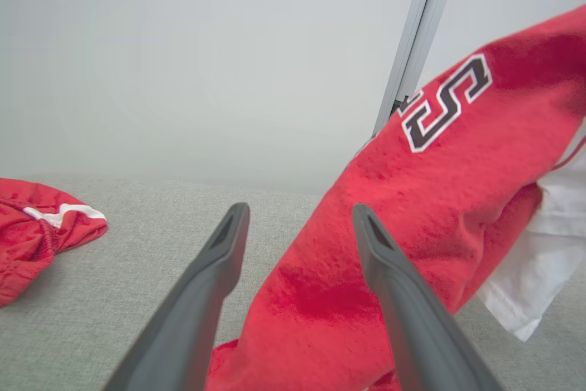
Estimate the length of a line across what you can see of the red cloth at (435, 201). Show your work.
True span ≈ 12.0 cm
Edges: (368, 144), (502, 257)
Span in pixels = √((502 - 368)² + (257 - 144)²) = 175 px
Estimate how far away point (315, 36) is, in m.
0.571
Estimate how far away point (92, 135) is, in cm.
64.1
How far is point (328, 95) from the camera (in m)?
0.632
